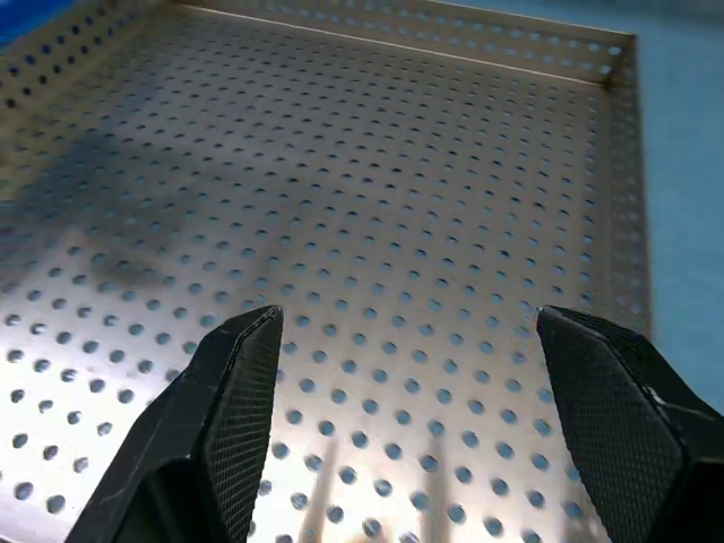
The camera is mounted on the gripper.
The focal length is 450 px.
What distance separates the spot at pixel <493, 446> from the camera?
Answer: Around 188 mm.
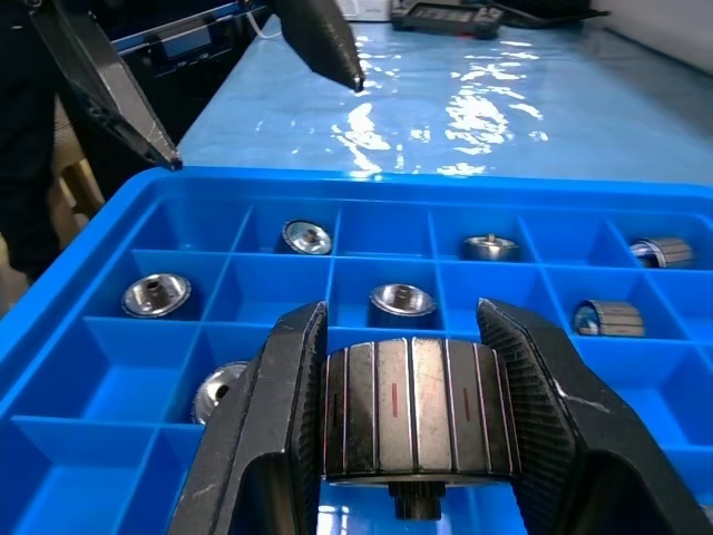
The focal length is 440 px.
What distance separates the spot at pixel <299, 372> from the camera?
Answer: Around 70 mm.
